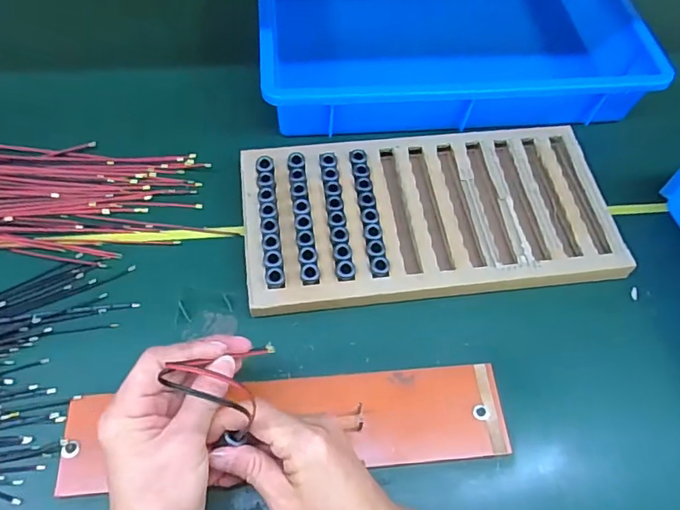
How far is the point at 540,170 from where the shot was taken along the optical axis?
1.716ft

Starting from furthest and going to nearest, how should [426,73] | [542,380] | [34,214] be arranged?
[426,73] > [34,214] > [542,380]

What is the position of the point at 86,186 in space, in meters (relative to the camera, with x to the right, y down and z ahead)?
(-0.253, -0.069, 0.505)

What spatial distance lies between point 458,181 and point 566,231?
0.378ft

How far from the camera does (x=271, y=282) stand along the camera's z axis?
0.445 metres

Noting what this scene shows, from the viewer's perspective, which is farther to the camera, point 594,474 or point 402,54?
point 402,54

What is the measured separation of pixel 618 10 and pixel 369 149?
337 millimetres

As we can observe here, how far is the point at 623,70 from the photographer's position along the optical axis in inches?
21.76

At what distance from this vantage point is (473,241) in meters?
0.496

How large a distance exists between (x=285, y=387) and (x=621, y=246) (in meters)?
0.338

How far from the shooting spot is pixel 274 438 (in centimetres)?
33.5

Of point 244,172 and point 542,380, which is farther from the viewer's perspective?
point 244,172

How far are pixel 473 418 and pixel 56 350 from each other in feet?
1.158

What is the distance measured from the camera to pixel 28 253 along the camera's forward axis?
0.473m

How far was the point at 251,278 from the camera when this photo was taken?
45.3 cm

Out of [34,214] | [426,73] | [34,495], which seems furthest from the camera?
[426,73]

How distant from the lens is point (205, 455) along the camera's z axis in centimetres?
33.9

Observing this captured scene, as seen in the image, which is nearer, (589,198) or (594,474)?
(594,474)

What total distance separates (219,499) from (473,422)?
0.206 metres

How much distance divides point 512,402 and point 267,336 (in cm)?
21.5

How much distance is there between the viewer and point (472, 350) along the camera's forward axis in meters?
0.453

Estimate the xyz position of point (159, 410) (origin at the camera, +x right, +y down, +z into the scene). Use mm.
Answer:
(-120, 103, 344)

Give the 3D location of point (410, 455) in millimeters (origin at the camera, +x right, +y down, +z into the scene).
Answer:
(55, 156, 405)
